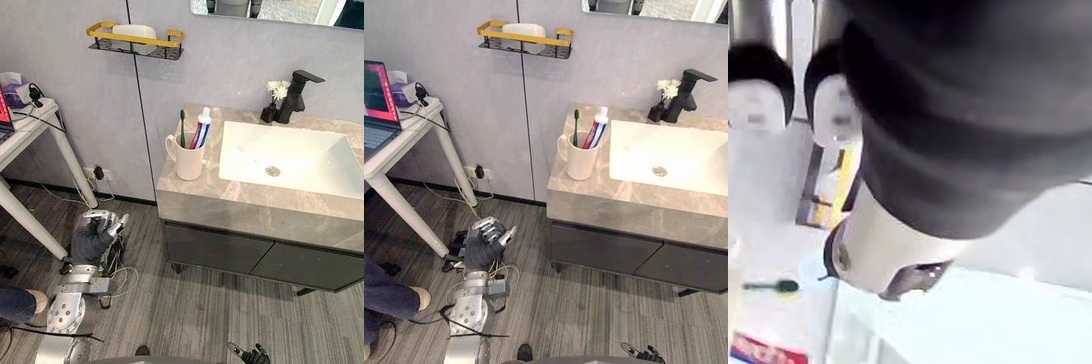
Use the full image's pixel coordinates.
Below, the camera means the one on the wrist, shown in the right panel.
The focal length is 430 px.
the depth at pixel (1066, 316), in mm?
893mm

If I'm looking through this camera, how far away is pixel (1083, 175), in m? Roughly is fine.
0.12m

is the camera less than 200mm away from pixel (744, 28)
yes

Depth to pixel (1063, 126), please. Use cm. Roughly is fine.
7cm

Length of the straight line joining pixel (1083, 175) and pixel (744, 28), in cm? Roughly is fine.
10cm

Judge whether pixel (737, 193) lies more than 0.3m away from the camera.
yes

